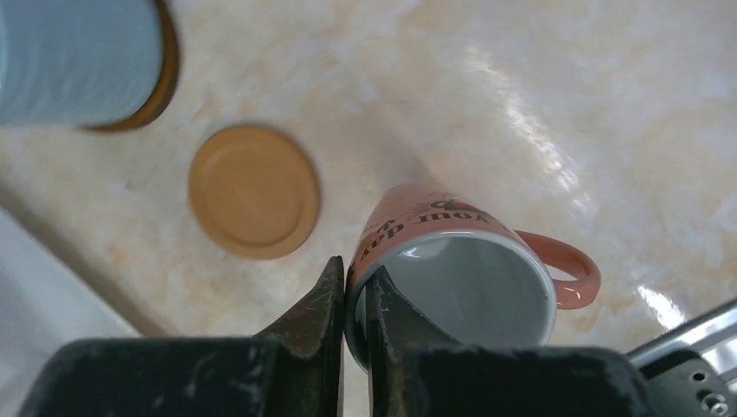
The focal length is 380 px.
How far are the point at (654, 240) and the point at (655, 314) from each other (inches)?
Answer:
2.0
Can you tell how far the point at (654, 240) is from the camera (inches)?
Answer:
8.9
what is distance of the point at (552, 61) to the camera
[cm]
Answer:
20.5
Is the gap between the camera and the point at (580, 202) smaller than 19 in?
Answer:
Yes
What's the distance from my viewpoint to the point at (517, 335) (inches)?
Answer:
5.1
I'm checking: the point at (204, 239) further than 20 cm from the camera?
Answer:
Yes
